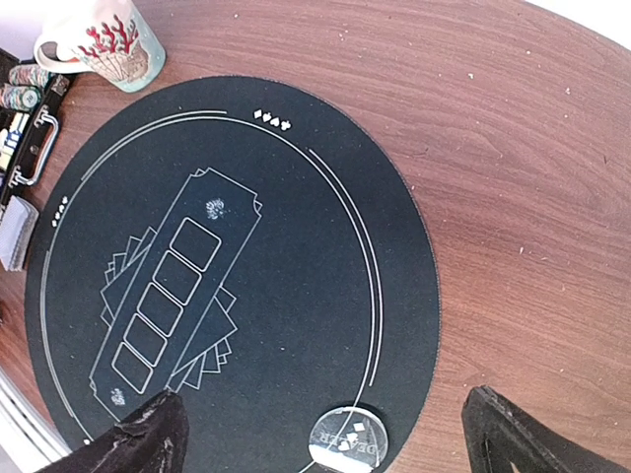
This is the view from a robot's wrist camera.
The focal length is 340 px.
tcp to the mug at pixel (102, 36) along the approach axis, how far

Depth-wise, along the approach, the mug at pixel (102, 36) lies in front of the fingers by 23.9 cm.

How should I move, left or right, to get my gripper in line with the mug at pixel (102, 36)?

With respect to the fingers, the mug at pixel (102, 36) is located on the left.

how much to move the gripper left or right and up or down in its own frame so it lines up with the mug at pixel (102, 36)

The alignment correction needed for the mug at pixel (102, 36) in the gripper frame is 21.9 cm left and 17.1 cm up.

